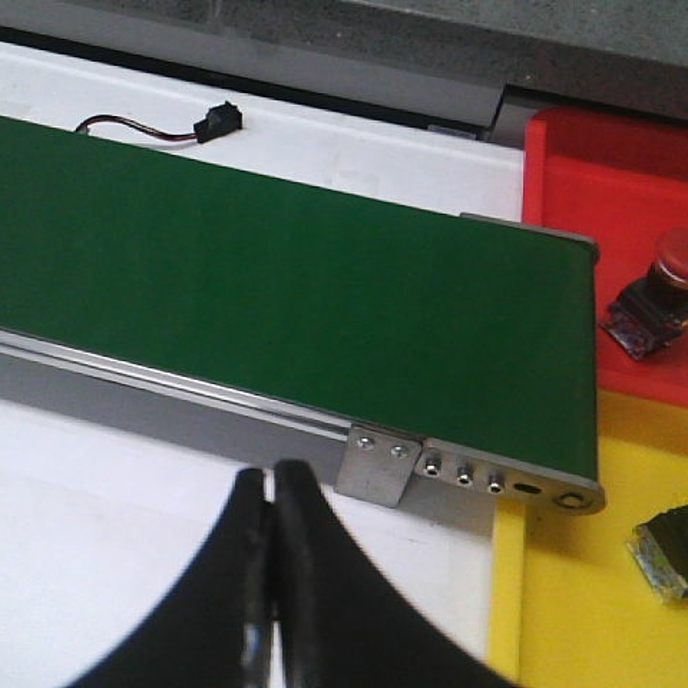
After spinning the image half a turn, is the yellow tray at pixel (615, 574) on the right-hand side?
no
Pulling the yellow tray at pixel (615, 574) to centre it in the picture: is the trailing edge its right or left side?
right
